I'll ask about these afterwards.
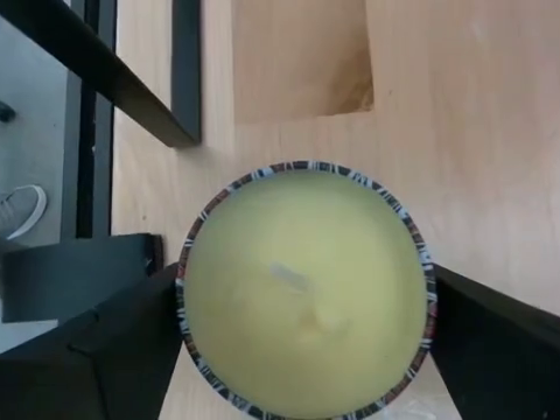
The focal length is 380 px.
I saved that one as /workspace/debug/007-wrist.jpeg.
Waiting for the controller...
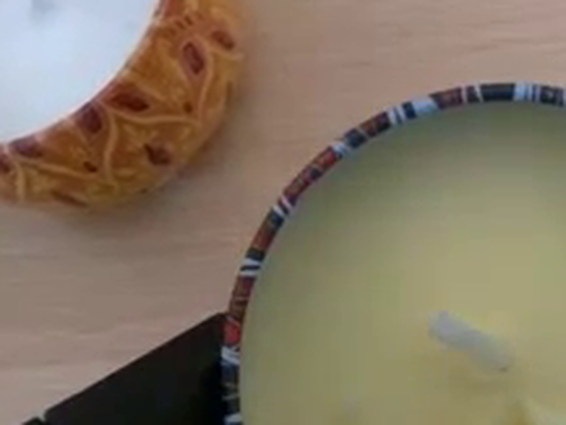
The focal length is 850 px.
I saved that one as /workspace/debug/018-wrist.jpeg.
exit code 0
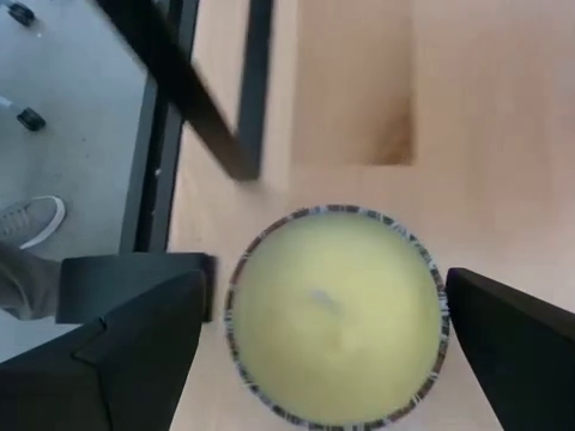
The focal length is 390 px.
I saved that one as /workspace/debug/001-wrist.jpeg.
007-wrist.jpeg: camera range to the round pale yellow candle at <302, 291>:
3 inches
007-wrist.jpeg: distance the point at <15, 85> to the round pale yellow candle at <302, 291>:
53 inches
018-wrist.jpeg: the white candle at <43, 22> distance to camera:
5 inches
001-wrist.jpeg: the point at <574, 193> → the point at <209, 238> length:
5 inches
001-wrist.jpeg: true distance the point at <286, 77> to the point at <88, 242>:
41 inches
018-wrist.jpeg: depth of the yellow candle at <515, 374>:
3 inches
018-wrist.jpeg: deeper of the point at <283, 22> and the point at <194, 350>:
The point at <283, 22>
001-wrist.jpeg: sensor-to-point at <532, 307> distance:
3 inches
